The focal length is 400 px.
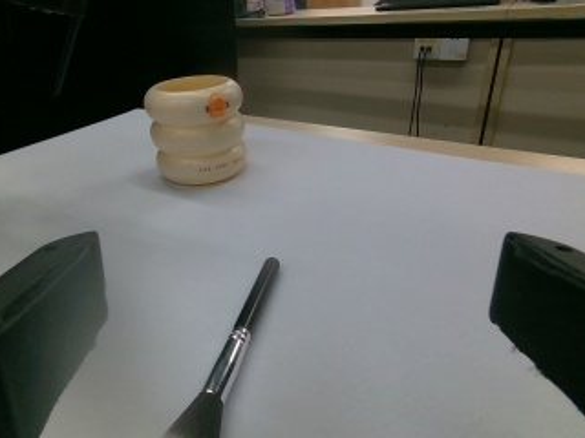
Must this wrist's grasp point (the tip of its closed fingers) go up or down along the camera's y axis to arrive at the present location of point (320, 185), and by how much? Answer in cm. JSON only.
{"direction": "up", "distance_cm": 4.1}

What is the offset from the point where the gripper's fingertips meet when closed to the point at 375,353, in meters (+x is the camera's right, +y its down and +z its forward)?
(0.045, 0.067, 0.109)

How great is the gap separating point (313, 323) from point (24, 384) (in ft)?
0.644

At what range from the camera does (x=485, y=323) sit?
0.781 ft

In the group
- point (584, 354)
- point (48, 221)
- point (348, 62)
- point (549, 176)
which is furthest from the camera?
point (348, 62)

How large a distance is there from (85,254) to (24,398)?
0.087 ft

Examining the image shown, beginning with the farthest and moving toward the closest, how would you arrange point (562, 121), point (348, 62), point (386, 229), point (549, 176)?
1. point (348, 62)
2. point (562, 121)
3. point (549, 176)
4. point (386, 229)

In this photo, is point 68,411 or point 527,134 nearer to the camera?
point 68,411

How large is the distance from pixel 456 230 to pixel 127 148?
0.429 meters

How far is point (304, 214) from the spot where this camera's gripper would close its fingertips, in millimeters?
245

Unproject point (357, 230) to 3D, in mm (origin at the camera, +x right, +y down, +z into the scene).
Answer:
(52, 10, 330)

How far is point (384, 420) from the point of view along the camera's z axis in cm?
18.8

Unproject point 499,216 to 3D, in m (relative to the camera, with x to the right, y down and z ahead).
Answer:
(0.171, -0.002, 0.342)

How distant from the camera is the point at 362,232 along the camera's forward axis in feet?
1.076

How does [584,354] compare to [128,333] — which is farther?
[128,333]

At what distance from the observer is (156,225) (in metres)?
0.349

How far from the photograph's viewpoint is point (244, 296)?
26.5 centimetres

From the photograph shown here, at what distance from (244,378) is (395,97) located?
1.484 m

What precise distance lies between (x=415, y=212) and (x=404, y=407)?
0.638ft

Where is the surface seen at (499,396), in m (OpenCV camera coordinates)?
(0.099, 0.085, 0.198)

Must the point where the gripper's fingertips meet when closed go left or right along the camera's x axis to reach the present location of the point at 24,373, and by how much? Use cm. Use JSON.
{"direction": "left", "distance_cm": 4.0}

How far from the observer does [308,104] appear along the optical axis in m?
1.721

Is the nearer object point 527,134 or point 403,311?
point 403,311

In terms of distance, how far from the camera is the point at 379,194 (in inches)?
15.21

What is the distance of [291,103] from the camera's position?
1757mm

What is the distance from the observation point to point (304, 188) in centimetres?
40.4

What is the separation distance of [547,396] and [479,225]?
0.158 metres
